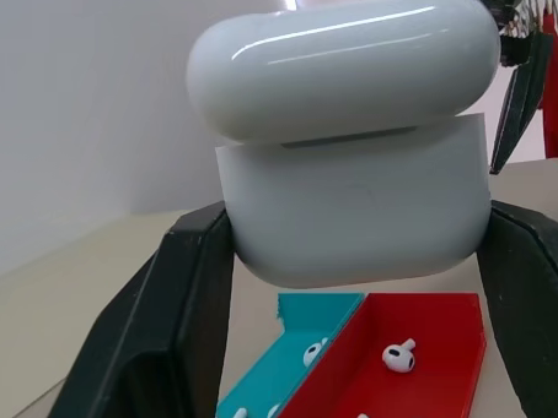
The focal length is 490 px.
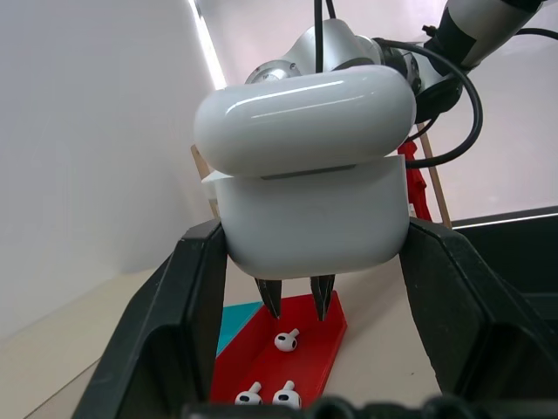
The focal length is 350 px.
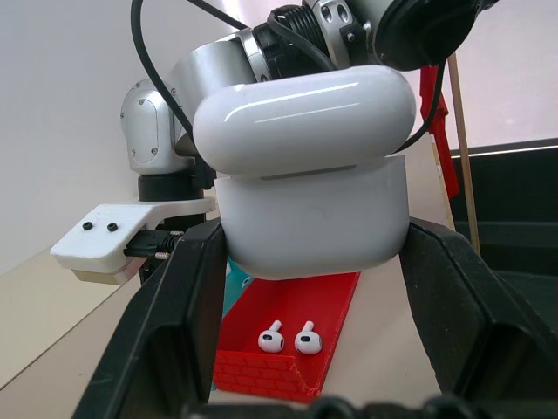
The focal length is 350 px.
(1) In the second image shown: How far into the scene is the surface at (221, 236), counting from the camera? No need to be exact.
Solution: about 4 inches
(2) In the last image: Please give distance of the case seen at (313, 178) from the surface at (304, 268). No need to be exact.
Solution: about 1 inch
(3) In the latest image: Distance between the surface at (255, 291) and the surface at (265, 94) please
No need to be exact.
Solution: about 9 inches
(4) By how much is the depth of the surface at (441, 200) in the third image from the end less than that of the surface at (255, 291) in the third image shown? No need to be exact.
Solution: 8 inches
